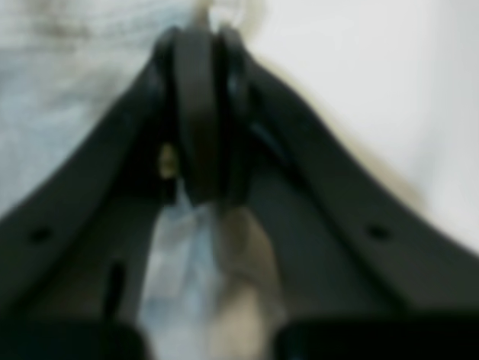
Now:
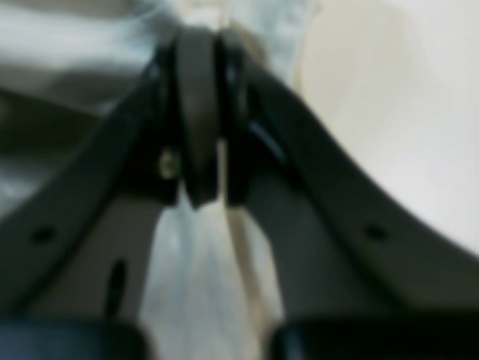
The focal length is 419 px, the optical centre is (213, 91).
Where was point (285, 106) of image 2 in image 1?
on the gripper
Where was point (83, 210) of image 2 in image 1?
on the gripper
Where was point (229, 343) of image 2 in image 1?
out of view
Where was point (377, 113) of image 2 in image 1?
out of view
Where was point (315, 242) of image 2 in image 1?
on the gripper
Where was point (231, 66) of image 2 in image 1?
on the gripper
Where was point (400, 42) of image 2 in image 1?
out of view
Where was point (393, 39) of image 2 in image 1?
out of view
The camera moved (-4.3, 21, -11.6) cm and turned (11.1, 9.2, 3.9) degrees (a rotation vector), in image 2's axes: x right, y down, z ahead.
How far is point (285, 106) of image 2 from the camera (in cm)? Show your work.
Match in image 1: it moves with the camera, so can't triangulate
Depth ≈ 8.8 cm
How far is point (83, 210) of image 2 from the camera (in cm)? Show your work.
Match in image 1: it moves with the camera, so can't triangulate
Depth ≈ 6.3 cm
